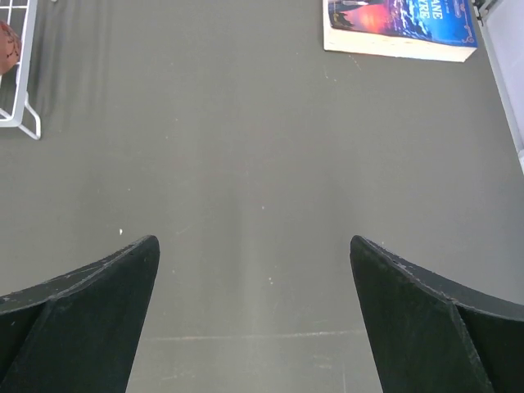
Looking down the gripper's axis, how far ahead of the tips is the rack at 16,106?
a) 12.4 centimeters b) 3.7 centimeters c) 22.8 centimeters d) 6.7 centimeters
c) 22.8 centimeters
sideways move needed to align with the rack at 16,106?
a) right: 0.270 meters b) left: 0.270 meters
b) left: 0.270 meters
